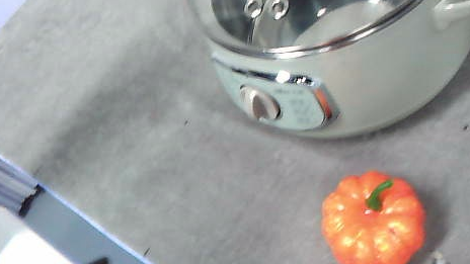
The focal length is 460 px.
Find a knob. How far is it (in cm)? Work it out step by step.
Pixel: (258, 104)
Edge pixels: (240, 95), (279, 115)
Size in pixels = √((279 − 240)² + (115 − 95)²) = 44 px
Physical size ≈ 3.7 cm
Depth = focal length × physical size / size in pixels = 460 × 3.7 / 44 = 38.7 cm
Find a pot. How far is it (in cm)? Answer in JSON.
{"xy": [295, 5], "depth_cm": 50.0}
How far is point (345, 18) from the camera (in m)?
0.500
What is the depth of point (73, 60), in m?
0.665
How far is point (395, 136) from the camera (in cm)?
42.8
